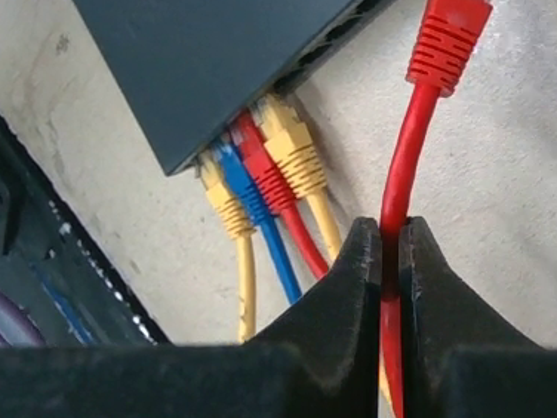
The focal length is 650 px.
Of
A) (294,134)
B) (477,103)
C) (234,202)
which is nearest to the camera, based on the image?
(477,103)

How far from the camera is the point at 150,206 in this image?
32.0 centimetres

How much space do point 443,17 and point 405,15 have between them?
0.055 meters

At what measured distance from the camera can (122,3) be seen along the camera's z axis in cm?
23.3

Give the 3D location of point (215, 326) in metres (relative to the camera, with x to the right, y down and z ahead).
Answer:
(-0.028, 0.054, 0.315)

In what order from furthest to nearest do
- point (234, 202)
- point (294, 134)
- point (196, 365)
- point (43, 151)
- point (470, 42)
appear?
point (43, 151) > point (234, 202) > point (294, 134) > point (470, 42) > point (196, 365)

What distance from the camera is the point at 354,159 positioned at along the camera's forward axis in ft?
0.697

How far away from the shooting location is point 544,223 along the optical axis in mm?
168

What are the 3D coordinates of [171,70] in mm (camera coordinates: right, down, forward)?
(-35, -47, 225)

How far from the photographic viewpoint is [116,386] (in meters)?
0.035

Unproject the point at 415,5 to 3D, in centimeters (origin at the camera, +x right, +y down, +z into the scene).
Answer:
(3.8, -5.7, 17.4)

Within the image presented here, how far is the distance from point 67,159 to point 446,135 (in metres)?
0.245

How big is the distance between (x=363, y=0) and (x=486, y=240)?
0.078 meters

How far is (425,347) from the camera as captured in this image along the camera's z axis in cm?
7.5

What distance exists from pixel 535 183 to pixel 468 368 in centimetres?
14.5

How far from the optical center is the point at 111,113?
31.7 cm

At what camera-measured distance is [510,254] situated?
0.591ft

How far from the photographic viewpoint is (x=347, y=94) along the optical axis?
205 mm

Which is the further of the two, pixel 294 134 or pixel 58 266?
pixel 58 266

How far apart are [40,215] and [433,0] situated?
0.331m

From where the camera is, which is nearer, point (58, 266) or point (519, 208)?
point (519, 208)

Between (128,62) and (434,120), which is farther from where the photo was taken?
(128,62)
